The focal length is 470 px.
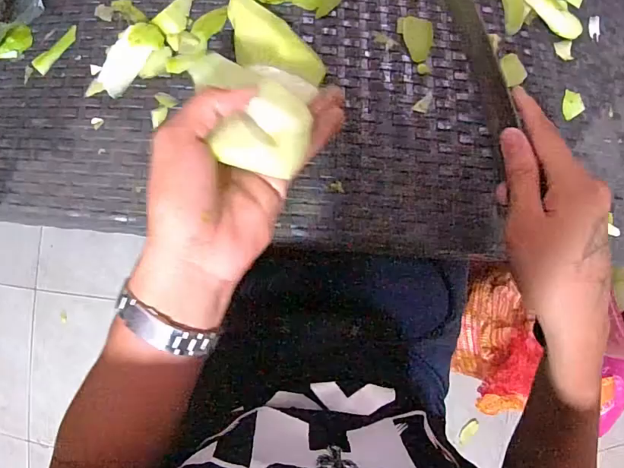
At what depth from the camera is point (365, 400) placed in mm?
374

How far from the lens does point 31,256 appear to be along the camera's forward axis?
962 millimetres

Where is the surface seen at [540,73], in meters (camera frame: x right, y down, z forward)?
(0.231, -0.148, 0.402)

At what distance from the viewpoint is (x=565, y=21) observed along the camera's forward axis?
39.7cm

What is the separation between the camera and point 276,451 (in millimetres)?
304

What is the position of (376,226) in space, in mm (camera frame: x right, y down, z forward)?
(50, -5, 366)

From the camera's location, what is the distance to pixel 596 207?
25.3 cm

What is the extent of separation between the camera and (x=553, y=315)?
256 millimetres

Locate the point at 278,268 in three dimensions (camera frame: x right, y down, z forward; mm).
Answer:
(-25, 27, 358)

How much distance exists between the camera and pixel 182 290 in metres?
0.260

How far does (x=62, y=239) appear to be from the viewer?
99.6cm

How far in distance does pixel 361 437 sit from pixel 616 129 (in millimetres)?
380

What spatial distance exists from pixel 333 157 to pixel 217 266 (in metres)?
0.150

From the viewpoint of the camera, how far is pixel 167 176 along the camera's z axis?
0.802 feet
